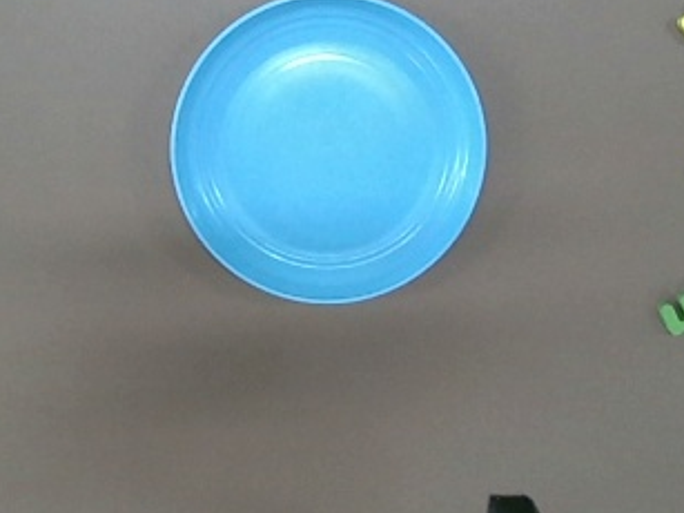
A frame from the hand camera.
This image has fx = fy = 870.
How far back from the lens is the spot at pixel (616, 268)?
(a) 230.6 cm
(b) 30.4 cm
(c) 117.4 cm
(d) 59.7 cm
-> d
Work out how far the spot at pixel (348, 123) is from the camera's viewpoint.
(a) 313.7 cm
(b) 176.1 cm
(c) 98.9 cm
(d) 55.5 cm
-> d
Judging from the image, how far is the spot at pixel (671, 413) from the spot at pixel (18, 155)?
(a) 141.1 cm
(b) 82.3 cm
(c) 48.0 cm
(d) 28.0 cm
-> c
